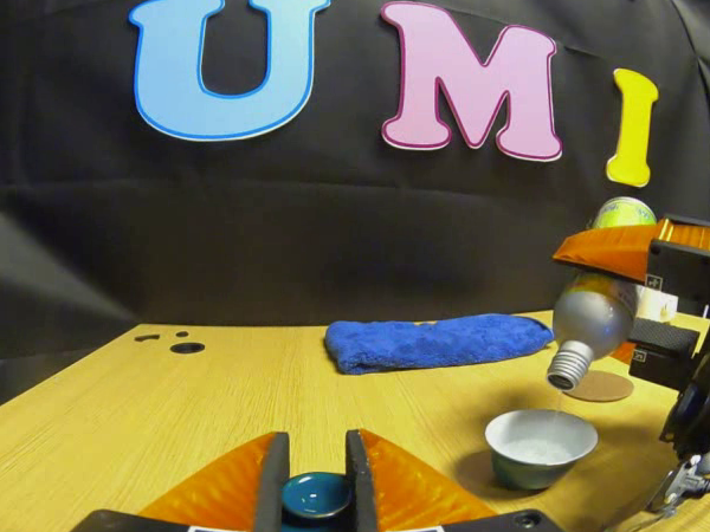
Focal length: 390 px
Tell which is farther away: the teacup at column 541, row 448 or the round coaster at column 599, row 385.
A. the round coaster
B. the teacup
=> A. the round coaster
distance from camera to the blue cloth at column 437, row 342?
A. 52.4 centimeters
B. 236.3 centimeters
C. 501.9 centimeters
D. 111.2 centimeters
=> A. 52.4 centimeters
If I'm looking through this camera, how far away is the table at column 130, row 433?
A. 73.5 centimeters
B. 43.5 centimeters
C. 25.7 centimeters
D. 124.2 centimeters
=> C. 25.7 centimeters
